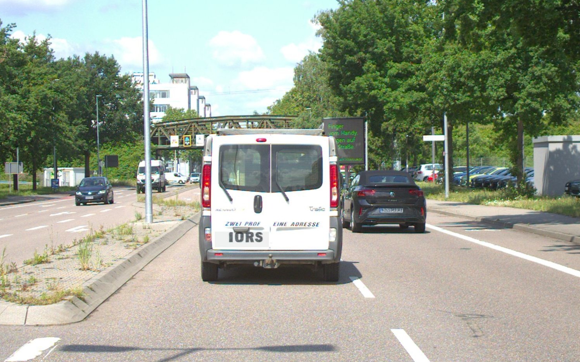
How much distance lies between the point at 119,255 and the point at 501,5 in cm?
1584

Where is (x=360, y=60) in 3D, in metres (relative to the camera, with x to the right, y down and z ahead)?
(3.66, -6.24, 69.77)

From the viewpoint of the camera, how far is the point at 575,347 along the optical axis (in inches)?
457

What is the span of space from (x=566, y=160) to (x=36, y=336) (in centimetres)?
4790

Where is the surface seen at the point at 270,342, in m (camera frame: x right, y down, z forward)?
(-0.17, 1.40, 11.65)

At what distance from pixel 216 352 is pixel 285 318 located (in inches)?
97.8

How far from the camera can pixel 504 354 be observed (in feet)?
36.5

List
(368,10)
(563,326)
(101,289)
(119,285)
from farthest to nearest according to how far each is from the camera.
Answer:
(368,10)
(119,285)
(101,289)
(563,326)

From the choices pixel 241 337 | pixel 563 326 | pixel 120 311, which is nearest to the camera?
pixel 241 337

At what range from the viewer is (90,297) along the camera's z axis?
13933 mm

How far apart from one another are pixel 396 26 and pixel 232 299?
55092 millimetres

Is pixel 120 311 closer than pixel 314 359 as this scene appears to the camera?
No

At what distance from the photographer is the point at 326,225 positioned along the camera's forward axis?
16543 millimetres

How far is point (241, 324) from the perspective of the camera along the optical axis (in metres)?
13.0

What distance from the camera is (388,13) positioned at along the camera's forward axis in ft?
227

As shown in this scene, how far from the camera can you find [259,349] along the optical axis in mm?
11215

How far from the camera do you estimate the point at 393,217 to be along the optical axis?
31049 mm

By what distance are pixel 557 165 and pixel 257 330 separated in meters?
47.1

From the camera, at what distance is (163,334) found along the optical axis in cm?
1211

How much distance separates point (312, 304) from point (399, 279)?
344 centimetres

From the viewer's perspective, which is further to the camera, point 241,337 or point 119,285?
point 119,285

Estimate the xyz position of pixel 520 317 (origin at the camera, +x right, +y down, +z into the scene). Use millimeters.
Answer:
(2380, 1406, 13810)

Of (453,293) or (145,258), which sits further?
(145,258)
